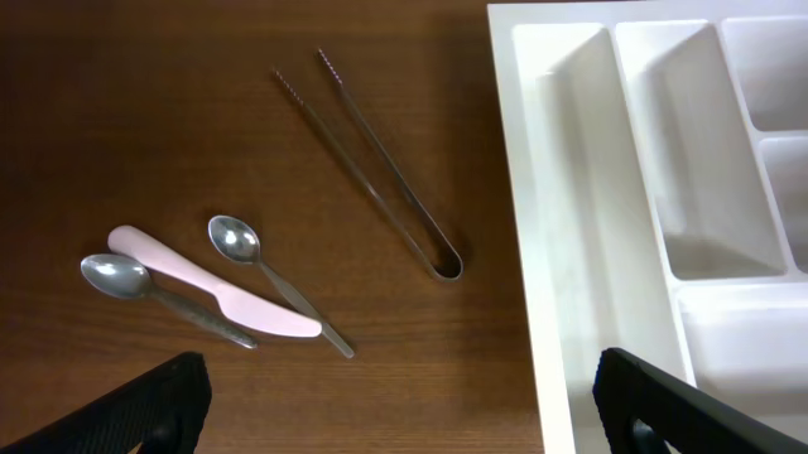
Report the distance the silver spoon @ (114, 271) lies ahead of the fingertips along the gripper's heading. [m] 0.169 metres.
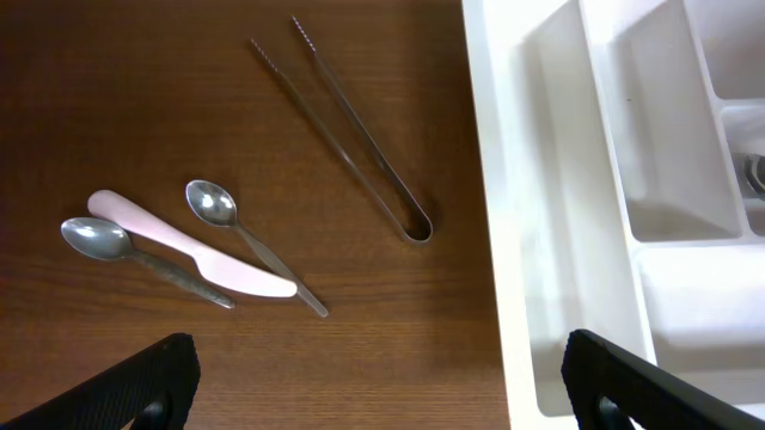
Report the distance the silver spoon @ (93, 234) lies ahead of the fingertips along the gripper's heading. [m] 0.170 metres.
